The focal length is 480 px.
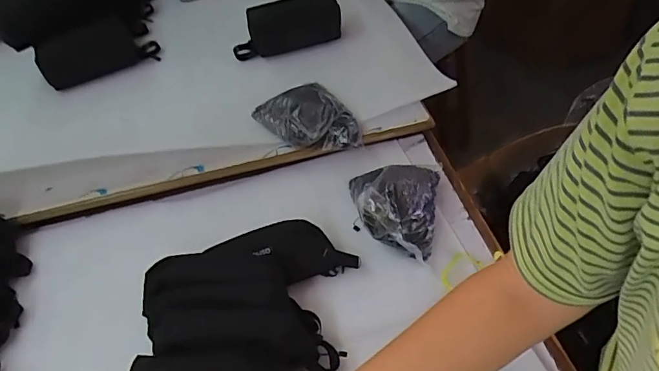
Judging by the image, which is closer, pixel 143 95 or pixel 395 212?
pixel 395 212

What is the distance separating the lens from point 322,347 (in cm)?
58.6

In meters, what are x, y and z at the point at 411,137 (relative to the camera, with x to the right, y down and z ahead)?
(0.142, -0.083, 0.827)

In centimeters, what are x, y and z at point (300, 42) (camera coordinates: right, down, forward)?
(-6.3, -30.5, 101.4)

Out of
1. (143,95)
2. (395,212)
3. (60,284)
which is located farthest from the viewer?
(143,95)

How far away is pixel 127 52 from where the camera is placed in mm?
1057

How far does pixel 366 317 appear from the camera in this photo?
2.013 feet

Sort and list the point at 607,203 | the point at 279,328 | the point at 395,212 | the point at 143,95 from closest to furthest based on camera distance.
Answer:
the point at 607,203 → the point at 279,328 → the point at 395,212 → the point at 143,95

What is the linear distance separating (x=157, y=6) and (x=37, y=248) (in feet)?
2.143

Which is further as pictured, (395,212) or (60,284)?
(60,284)

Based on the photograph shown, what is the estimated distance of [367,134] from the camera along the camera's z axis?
0.803m

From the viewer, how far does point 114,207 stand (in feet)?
2.529

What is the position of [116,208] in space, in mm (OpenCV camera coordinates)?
(-345, 37, 771)

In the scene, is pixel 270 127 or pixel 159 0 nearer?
pixel 270 127

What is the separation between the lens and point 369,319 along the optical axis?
0.613m

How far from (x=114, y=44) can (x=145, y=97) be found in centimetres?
12.6

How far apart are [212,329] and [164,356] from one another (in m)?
0.067

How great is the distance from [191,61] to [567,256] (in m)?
1.070

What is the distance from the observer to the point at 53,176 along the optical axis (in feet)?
2.457

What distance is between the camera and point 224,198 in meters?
0.803

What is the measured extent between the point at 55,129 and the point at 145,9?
0.346m

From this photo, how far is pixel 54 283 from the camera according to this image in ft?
2.346

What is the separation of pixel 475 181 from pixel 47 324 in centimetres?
84.2
